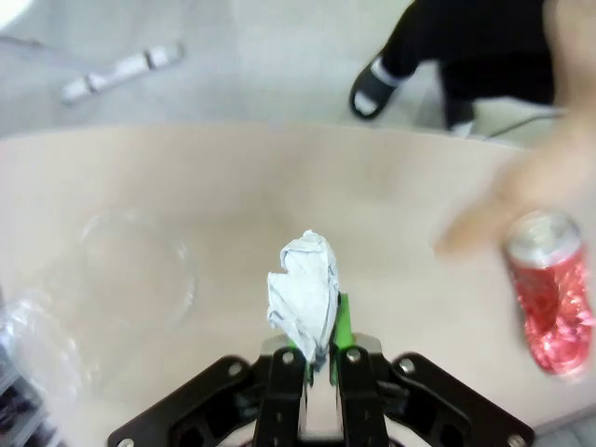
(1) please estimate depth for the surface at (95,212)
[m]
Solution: Roughly 0.200 metres from the viewpoint.
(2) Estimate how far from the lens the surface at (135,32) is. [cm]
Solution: Approximately 93.8 centimetres.
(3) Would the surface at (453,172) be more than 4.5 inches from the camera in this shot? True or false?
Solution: True.
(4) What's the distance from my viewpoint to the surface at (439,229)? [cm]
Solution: 20.2 centimetres.
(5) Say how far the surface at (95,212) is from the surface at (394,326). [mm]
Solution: That's roughly 220 millimetres.
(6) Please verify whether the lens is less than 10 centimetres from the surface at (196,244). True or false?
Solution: False.
